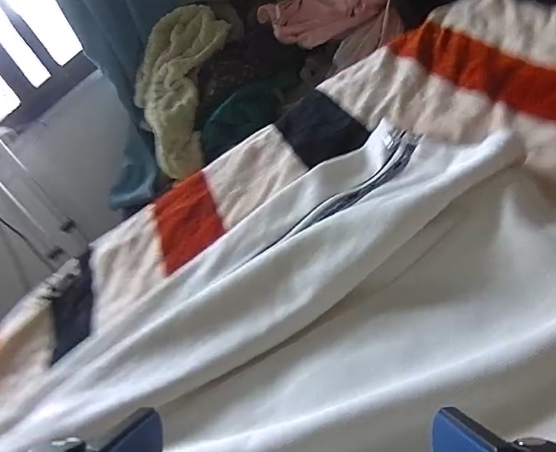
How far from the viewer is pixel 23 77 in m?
1.748

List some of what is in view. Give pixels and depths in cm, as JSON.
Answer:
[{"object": "garment", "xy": [360, 333], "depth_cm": 35.1}]

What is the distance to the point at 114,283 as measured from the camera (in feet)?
2.188

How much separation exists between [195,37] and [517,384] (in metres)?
1.436

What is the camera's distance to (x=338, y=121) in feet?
2.139

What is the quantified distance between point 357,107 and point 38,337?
53.5 cm

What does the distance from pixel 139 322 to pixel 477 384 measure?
397 millimetres

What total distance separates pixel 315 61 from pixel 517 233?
1.130m

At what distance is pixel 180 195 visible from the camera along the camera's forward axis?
28.94 inches

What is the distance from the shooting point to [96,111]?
5.667ft

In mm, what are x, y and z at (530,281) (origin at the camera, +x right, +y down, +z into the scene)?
(151, 30, 292)

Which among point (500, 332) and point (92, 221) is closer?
point (500, 332)

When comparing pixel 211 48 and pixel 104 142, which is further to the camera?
pixel 104 142

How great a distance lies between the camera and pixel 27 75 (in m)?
1.749

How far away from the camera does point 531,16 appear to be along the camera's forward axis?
0.599 m

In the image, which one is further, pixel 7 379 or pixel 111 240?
pixel 111 240

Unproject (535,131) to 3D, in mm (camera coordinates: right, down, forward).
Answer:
(228, -90, 432)

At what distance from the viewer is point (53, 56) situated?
1.747 metres
